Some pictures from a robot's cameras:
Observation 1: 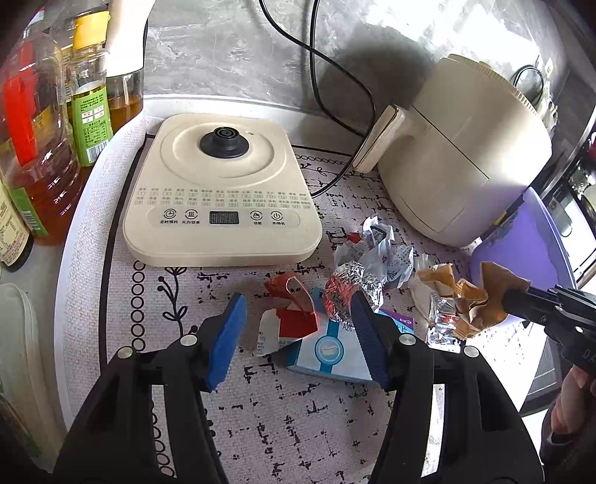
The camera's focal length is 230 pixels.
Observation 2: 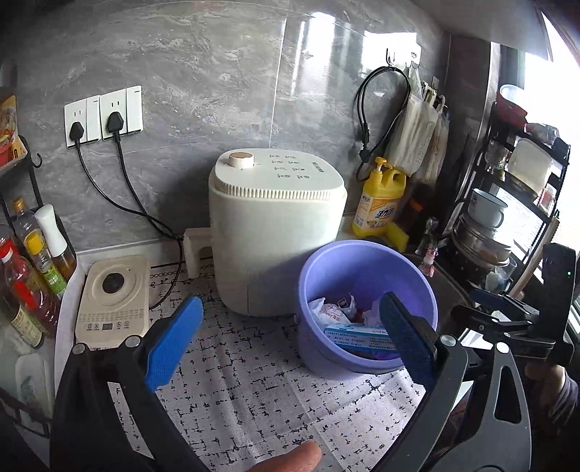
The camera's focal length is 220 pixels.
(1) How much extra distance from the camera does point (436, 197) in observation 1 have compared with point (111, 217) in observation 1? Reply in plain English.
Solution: The difference in camera distance, point (436, 197) in observation 1 minus point (111, 217) in observation 1, is 9.1 centimeters.
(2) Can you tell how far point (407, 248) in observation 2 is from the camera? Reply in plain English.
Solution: Seen from the camera, point (407, 248) in observation 2 lies at a depth of 63.9 centimeters.
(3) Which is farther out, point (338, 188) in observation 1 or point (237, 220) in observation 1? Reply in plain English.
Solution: Looking at point (338, 188) in observation 1 and point (237, 220) in observation 1, the one further back is point (338, 188) in observation 1.
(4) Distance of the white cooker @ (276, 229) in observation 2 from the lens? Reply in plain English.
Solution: The camera's distance to the white cooker @ (276, 229) in observation 2 comes out to 28.1 centimeters.
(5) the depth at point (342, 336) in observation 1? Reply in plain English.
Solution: The camera's distance to point (342, 336) in observation 1 comes out to 15.4 centimeters.
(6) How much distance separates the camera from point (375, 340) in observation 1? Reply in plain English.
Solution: The camera sees point (375, 340) in observation 1 at a depth of 8.1 centimeters.
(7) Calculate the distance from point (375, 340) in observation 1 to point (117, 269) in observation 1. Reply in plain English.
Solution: Point (117, 269) in observation 1 lies at a distance from point (375, 340) in observation 1 of about 19.0 centimeters.
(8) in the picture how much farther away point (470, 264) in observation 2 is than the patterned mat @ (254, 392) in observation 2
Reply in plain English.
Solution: Subtracting the depth of the patterned mat @ (254, 392) in observation 2 from that of point (470, 264) in observation 2 gives 21.8 centimeters.
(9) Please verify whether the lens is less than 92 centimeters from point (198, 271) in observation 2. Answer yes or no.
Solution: Yes.
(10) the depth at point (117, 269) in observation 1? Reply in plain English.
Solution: As far as I can tell, point (117, 269) in observation 1 is 14.4 centimeters from the camera.
